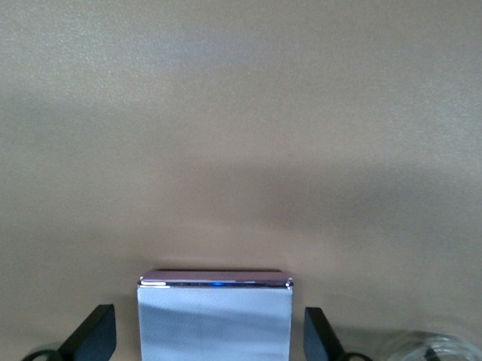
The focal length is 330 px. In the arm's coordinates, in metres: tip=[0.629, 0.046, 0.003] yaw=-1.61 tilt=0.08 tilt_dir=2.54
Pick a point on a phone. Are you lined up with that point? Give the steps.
Phone: pixel (214, 331)
Going straight down, the gripper lands at: (212, 315)
Error right in the image: about 0.001 m
Error up in the image: about -0.005 m
Image right, in the arm's axes = (cos(yaw), sin(yaw)) = (cos(-1.61), sin(-1.61)) = (-0.039, -0.999)
Image up, in the arm's axes = (-sin(yaw), cos(yaw)) = (0.999, -0.039)
Move = error right * image right + error up * image up = 0.001 * (-0.039, -0.999) + (-0.005) * (0.999, -0.039) = (-0.005, -0.001) m
Target = tip + move = (0.629, 0.046) + (-0.005, -0.001) = (0.624, 0.045) m
Length of the move = sqrt((-0.005)^2 + (-0.001)^2) = 0.005 m
Lined up (within 0.02 m)? 0.005 < 0.02, so yes
